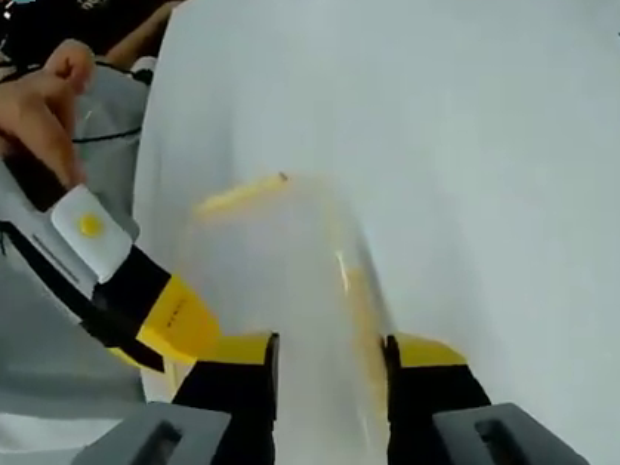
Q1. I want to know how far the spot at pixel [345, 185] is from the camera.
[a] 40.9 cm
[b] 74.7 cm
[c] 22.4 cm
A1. c

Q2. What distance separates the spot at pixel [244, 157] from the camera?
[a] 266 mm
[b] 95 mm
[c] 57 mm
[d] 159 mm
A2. a

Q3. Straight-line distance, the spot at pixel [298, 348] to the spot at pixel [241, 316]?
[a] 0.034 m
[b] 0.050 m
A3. b

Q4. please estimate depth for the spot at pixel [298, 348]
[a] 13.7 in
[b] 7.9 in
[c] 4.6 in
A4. b

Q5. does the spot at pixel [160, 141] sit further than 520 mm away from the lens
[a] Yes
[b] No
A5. b

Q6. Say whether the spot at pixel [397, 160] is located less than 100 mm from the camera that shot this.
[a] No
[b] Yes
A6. a

